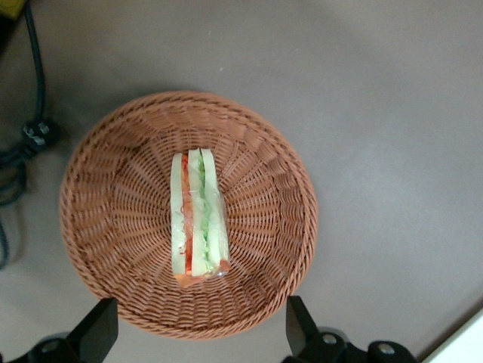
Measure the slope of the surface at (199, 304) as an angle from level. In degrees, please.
55 deg

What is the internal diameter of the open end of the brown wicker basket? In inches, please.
10.6 in

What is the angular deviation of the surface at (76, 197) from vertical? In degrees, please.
24 deg

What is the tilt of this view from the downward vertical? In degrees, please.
10 deg

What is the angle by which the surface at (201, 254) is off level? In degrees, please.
35 deg

